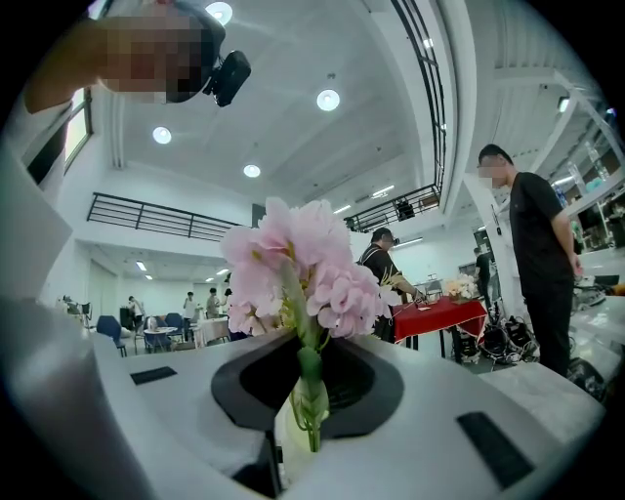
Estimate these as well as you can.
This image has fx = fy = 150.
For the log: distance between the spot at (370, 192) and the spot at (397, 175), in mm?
Between the spot at (370, 192) and the spot at (397, 175), the distance is 1678 mm.
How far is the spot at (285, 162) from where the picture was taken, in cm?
Relative to the camera, the spot at (285, 162) sits at a depth of 516.7 cm.
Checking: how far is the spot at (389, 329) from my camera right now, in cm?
In camera coordinates, the spot at (389, 329) has a depth of 96.7 cm.
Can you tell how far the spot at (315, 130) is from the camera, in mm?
The range from the camera to the spot at (315, 130) is 4084 mm.
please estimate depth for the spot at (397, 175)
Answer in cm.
From the lens, the spot at (397, 175) is about 607.8 cm away.
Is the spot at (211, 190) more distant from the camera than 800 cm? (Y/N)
N
